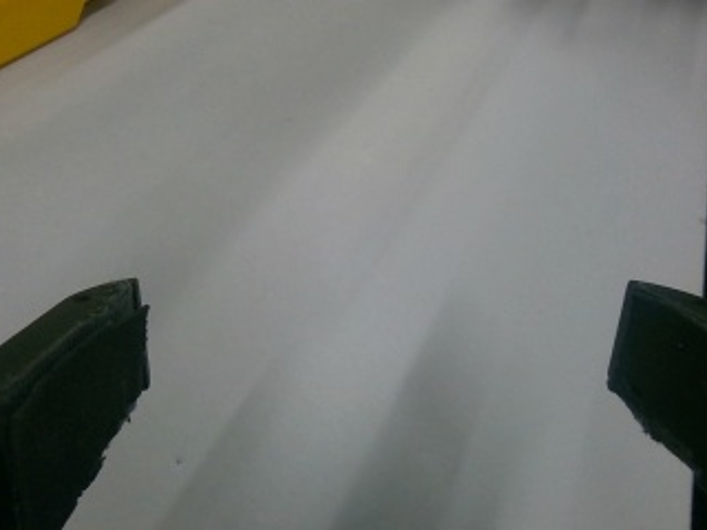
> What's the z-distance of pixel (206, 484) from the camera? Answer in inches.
Around 4.7 inches.
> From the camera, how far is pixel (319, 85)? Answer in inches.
It's about 8.5 inches away.
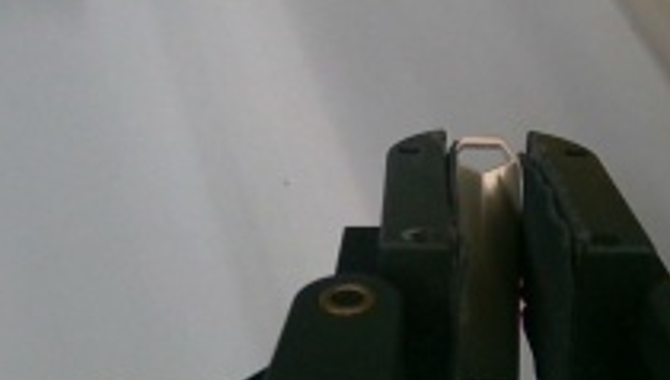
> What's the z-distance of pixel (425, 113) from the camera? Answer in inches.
Around 8.9 inches.
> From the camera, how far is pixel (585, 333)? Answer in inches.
It's about 2.8 inches away.
